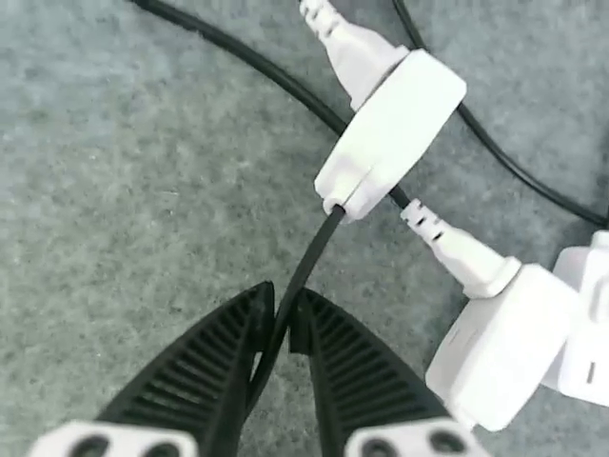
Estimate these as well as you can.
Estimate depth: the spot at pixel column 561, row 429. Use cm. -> I'd say 15.4cm.
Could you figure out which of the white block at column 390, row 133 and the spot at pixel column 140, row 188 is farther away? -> The spot at pixel column 140, row 188, it's more distant.
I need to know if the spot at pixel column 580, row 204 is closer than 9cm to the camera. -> No.
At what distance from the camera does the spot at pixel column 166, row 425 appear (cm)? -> Close to 7.8cm.
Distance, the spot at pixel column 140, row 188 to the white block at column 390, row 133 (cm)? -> That's roughly 8.7cm.
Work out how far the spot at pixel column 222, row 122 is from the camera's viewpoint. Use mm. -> About 153mm from the camera.
